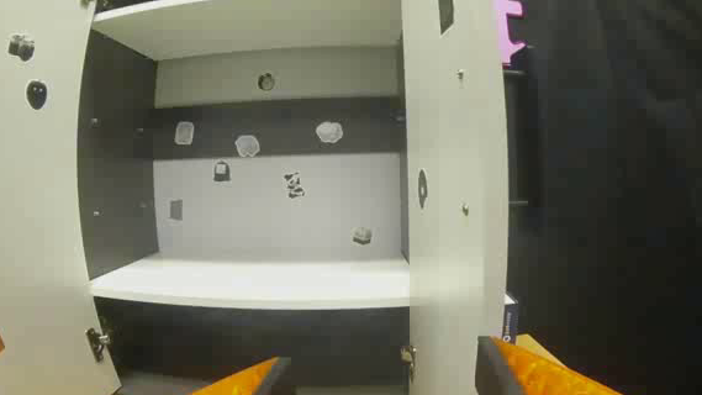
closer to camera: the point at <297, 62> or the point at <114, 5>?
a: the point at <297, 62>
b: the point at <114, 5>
b

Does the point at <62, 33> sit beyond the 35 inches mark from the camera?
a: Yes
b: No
b

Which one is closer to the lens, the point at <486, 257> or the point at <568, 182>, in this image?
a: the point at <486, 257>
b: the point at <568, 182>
a

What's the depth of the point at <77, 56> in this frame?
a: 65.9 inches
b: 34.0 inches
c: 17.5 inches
c

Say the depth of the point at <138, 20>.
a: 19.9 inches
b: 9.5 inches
a

